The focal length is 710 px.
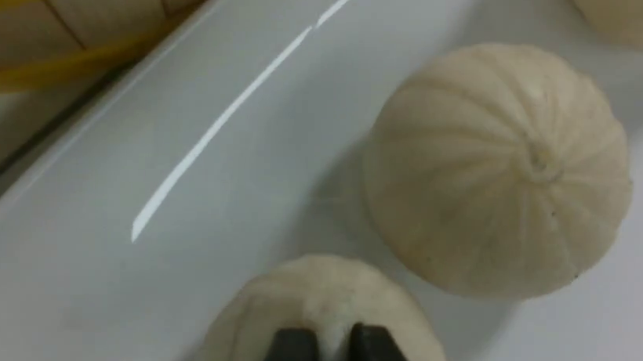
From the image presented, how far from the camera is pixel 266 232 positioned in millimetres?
155

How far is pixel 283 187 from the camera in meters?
0.156

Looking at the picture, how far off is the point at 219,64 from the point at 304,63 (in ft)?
0.061

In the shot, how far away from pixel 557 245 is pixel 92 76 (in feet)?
0.341

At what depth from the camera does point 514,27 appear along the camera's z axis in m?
0.170

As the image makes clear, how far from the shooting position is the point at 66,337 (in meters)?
0.145

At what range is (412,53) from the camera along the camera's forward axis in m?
0.164

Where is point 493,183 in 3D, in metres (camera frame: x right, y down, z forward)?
(0.031, 0.001, 0.128)

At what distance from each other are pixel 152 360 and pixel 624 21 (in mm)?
121

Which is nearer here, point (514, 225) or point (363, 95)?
point (514, 225)

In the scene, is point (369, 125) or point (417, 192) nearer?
point (417, 192)

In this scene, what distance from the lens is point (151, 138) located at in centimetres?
15.1

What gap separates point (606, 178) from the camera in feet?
0.430

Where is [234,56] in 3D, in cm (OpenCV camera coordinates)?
(-1.9, -2.7, 15.3)

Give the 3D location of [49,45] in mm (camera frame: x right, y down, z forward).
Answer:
(-53, -26, 136)

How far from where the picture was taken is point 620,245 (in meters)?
0.172

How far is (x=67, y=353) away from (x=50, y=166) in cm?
3.9

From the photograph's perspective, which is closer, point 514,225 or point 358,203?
point 514,225

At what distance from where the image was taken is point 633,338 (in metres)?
0.170

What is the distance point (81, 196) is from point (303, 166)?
0.157ft
